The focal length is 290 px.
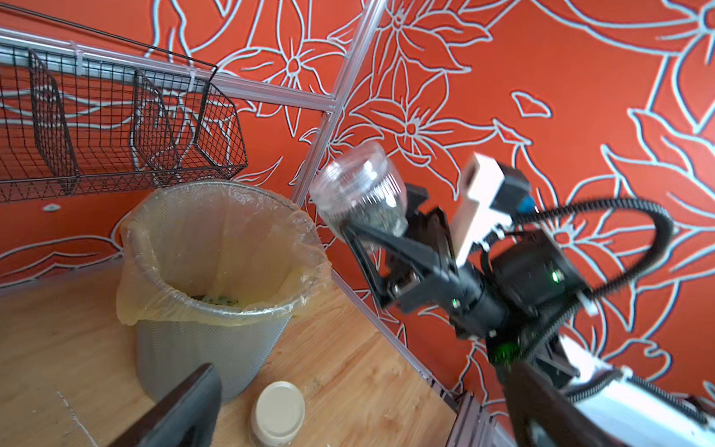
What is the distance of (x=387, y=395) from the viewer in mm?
679

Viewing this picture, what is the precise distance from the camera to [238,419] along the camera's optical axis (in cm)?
51.7

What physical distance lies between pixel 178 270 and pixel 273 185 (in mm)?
396

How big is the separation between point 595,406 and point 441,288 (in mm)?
230

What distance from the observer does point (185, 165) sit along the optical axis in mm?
583

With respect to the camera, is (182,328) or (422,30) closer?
(182,328)

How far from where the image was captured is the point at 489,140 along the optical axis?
63.9 centimetres

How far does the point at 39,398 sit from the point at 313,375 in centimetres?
41.8

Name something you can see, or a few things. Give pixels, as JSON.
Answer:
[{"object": "bin", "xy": [209, 355]}]

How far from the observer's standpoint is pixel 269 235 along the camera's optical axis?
547 millimetres

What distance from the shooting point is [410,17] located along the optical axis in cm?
68.4

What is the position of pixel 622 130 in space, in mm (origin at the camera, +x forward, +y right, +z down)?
(513, 478, -157)

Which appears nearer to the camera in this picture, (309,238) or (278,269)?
(309,238)

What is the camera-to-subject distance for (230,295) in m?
0.63

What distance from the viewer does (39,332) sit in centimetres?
47.7

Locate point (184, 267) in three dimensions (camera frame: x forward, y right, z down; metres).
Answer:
(0.544, -0.320, 0.075)

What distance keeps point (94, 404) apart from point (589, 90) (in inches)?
37.68

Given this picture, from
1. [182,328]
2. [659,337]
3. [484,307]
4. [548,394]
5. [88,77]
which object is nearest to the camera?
[548,394]
